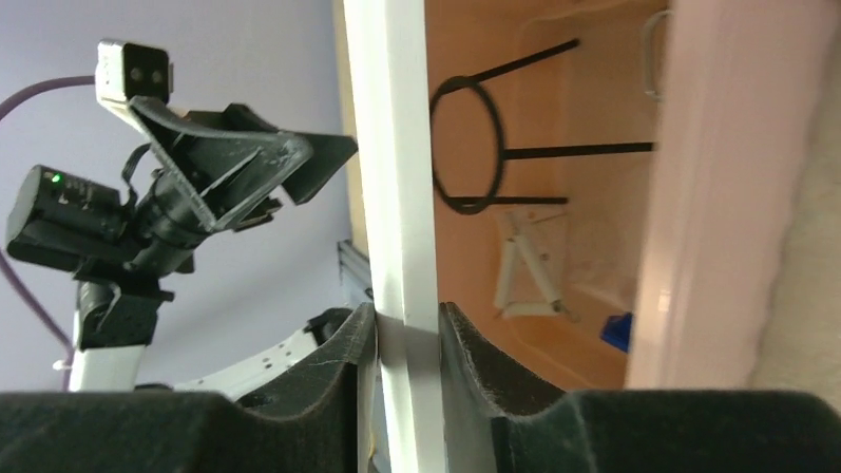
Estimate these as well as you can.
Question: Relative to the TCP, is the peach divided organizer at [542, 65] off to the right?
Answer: Yes.

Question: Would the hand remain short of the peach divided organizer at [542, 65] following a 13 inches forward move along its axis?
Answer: No.

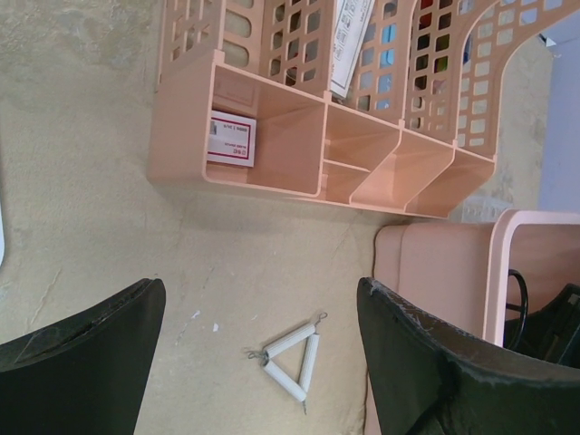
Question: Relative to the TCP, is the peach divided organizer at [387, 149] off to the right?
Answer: Yes.

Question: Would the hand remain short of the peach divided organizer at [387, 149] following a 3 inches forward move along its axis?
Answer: Yes.

